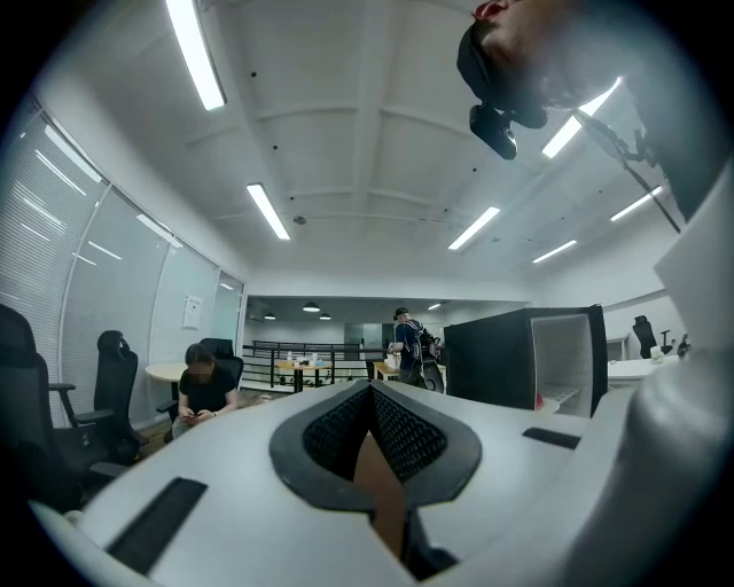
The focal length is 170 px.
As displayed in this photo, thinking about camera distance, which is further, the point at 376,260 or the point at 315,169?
the point at 376,260

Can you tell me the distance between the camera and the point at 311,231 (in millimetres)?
3816

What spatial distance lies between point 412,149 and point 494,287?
4.281 m

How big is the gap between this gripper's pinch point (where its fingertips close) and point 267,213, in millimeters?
2760

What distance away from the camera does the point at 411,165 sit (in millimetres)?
2351

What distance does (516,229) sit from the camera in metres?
3.283

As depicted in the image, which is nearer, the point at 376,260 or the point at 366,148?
the point at 366,148

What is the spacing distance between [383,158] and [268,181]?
188.8 centimetres

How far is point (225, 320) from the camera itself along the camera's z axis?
2811 millimetres

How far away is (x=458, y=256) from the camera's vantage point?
439.1 centimetres

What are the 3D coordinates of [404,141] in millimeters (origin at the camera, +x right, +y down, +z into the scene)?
(532, -2247, 1964)

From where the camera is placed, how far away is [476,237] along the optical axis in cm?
363.5

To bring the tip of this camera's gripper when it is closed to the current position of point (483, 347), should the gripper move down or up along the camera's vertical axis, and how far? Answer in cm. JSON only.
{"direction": "down", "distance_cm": 8.4}

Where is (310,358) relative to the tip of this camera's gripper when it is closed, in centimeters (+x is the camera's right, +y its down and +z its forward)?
(-101.7, 102.5, 279.1)

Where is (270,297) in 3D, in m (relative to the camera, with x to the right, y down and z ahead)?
(-2.279, -0.002, 3.763)

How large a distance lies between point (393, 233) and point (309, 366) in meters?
3.377

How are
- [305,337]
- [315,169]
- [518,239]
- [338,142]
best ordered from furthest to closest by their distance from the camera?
[305,337]
[518,239]
[315,169]
[338,142]

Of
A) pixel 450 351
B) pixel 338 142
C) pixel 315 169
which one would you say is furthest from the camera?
pixel 315 169

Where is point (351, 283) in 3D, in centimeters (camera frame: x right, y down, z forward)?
(-35.5, -31.4, 390.1)

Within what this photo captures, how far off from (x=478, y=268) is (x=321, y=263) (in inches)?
168.52

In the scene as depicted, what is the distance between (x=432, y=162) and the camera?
87.87 inches

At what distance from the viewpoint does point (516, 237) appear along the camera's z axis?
11.571ft

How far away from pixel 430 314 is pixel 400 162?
182.62 inches

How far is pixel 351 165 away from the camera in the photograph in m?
2.394

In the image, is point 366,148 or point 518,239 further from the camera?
point 518,239

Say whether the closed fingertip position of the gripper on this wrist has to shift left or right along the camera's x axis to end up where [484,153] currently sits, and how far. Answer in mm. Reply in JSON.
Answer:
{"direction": "right", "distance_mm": 1770}

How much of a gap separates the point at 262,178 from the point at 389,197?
226.8 centimetres
